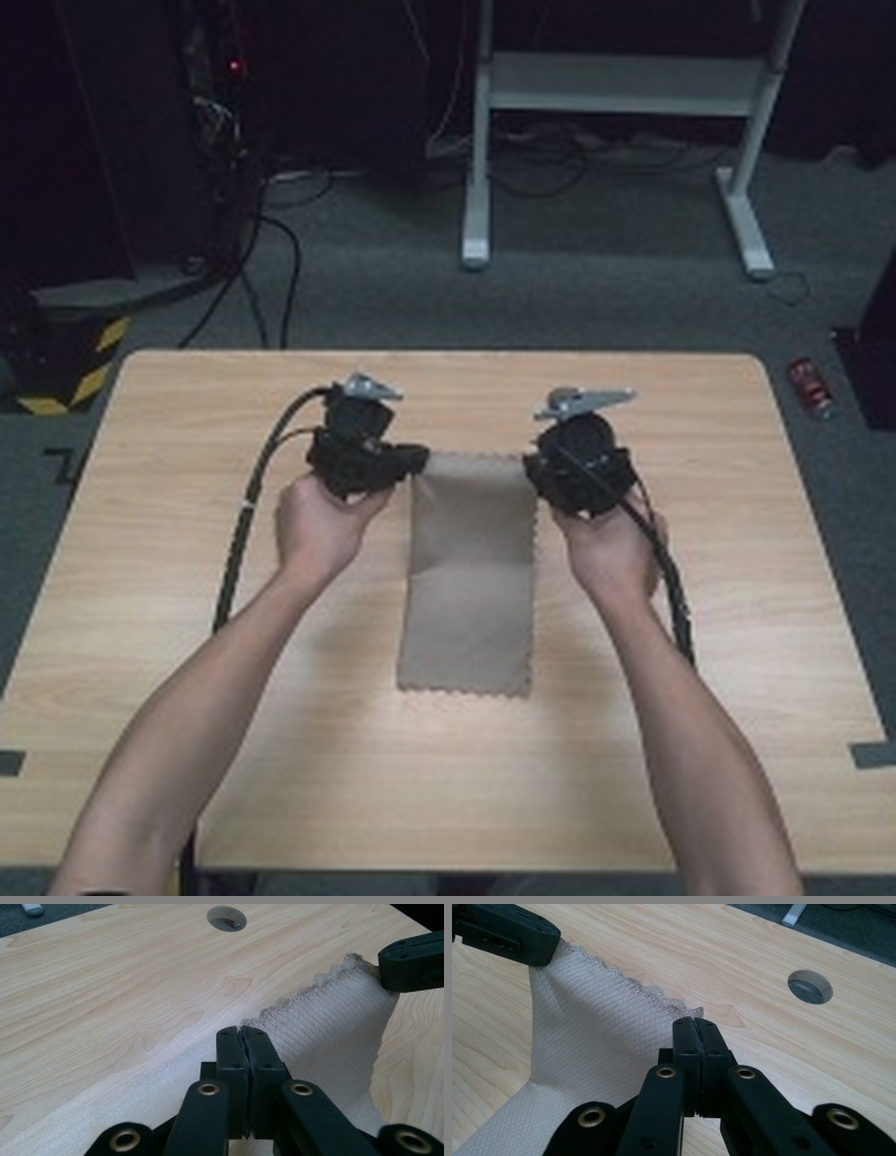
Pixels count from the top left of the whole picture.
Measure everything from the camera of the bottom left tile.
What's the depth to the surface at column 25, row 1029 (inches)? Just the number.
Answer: 8.0
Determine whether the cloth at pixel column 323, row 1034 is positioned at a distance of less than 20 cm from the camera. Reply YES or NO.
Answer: YES.
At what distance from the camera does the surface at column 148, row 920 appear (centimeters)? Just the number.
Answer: 29.4
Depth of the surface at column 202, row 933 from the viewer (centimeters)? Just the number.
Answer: 29.7
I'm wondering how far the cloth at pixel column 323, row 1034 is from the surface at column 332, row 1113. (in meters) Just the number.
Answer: 0.066
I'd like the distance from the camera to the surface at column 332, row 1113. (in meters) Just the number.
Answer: 0.062
